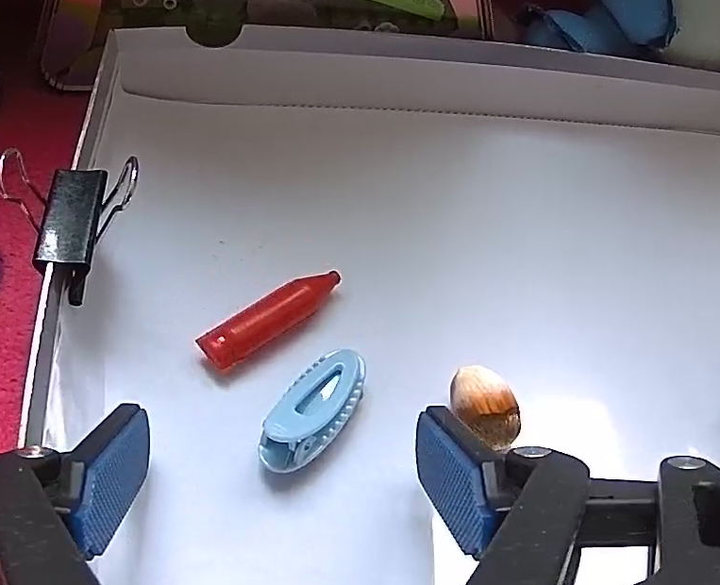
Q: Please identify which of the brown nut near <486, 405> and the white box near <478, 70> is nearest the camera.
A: Should be the brown nut.
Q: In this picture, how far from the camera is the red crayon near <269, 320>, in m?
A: It's 0.191m away.
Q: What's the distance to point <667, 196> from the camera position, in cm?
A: Depth: 26.6cm.
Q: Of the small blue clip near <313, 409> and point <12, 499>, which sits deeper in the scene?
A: My answer is the small blue clip near <313, 409>.
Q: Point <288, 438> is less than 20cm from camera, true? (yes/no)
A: yes
